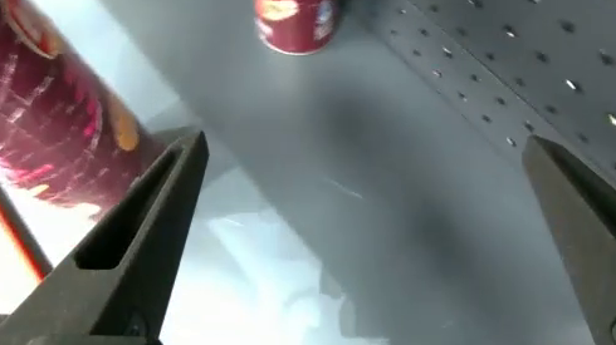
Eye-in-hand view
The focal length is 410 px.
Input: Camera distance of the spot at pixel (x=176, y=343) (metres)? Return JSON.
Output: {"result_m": 0.270}
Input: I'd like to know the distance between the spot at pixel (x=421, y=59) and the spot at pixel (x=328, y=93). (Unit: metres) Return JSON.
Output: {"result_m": 0.079}
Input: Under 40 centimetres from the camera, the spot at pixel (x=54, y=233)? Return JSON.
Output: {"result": true}
